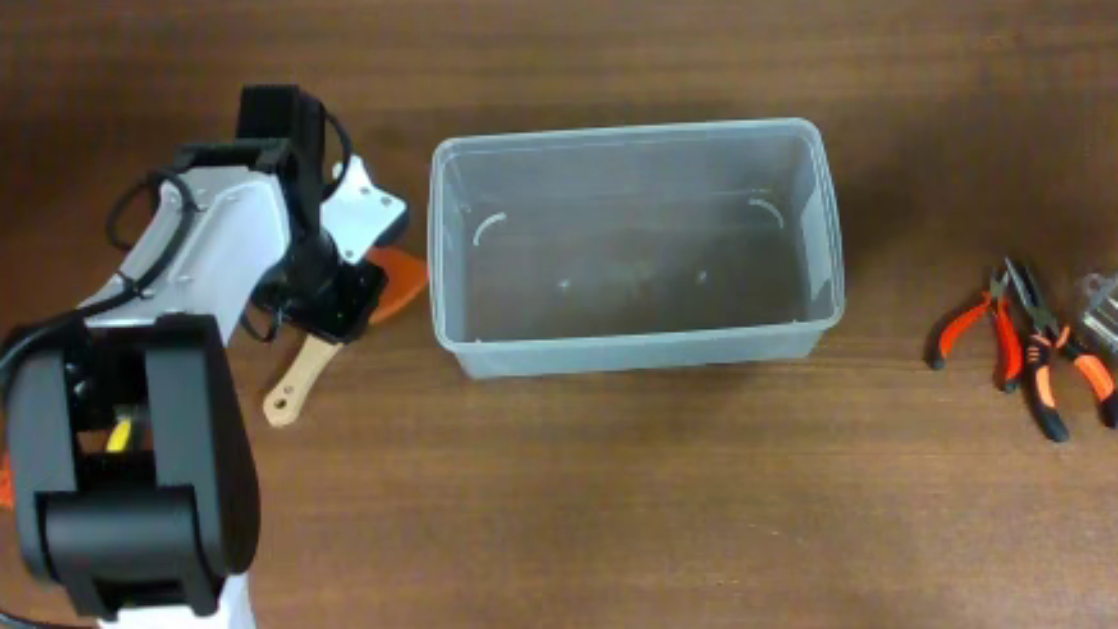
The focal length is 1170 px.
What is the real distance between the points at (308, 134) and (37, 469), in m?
0.353
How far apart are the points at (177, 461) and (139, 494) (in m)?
0.025
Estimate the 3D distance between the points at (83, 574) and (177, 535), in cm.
5.0
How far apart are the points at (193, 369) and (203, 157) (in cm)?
23.4
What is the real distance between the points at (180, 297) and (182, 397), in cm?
5.9
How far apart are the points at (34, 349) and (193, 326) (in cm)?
6.9
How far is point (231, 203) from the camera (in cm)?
65.1
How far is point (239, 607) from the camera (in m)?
0.601
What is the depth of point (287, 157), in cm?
71.2
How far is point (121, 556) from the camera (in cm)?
52.4
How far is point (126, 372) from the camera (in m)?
0.547
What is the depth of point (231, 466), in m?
0.539
